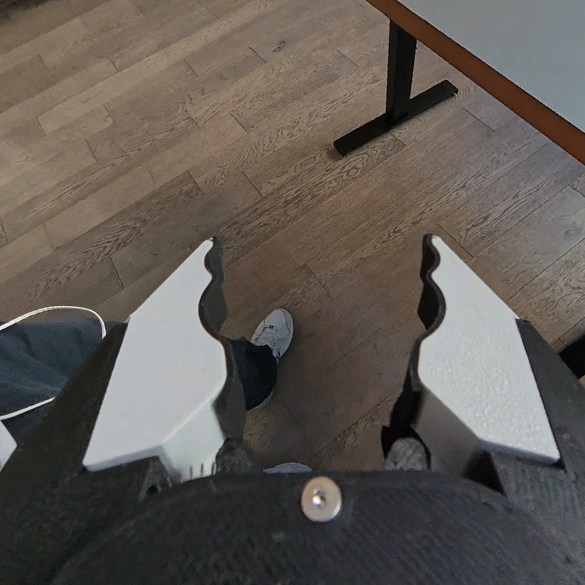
Prompt: What's the distance to the spot at pixel <278, 405> from the camera position? Report lengths in m. Round it.
Response: 1.04 metres from the camera.

Prompt: Please compare the spot at pixel <171, 185> and the spot at pixel <456, 474> and say which is nearer to the camera.
Response: It's the spot at pixel <456, 474>.

Prompt: I want to know how far the spot at pixel <373, 438> is from the spot at pixel <373, 319>. Report lengths in m. Round it.
Response: Approximately 0.33 metres.

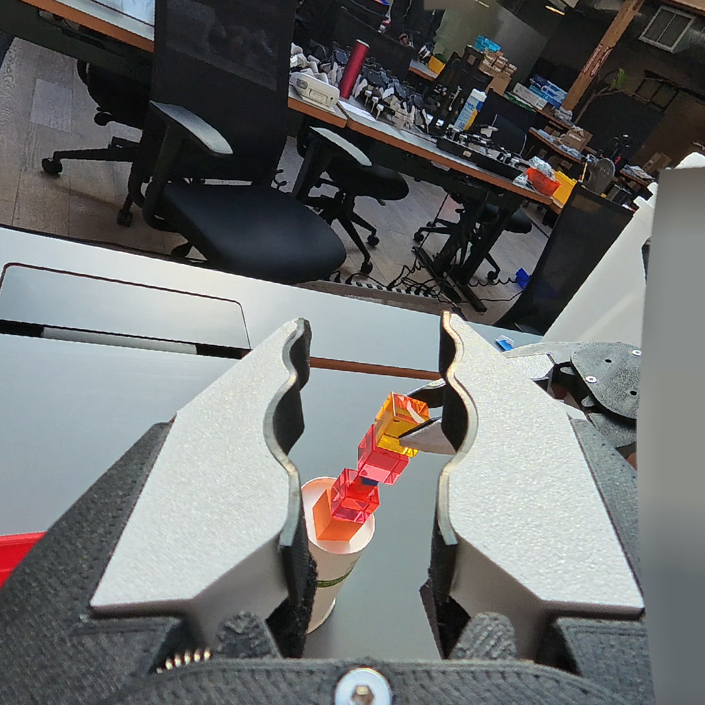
Prompt: What's the distance to the spot at pixel <541, 182> from the camera position? Report lengths in m. Round it.
Response: 2.37 metres from the camera.

Prompt: Please compare the spot at pixel <453, 97> and the spot at pixel <2, 4> and say which is nearer to the camera.
Response: It's the spot at pixel <2, 4>.

Prompt: I want to know how far the spot at pixel <406, 610> is from the spot at pixel <453, 97>. Report lengths in m. Round it.
Response: Approximately 2.24 metres.

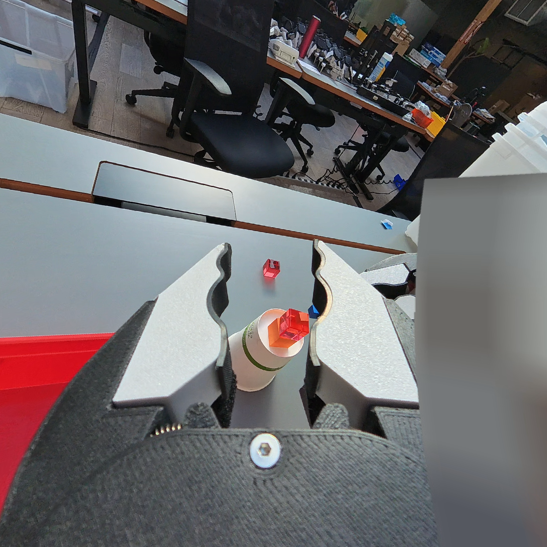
Prompt: What's the distance to the spot at pixel <537, 146> from the camera position? Report lengths in m. Round it.
Response: 0.57 metres from the camera.

Prompt: Please compare the spot at pixel <331, 33> and the spot at pixel <159, 177> and say which is nearer to the camera.
Response: It's the spot at pixel <159, 177>.

Prompt: I want to know how far the spot at pixel <537, 146> is from the spot at pixel <95, 210>. Report lengths in m. Round it.
Response: Approximately 0.89 metres.

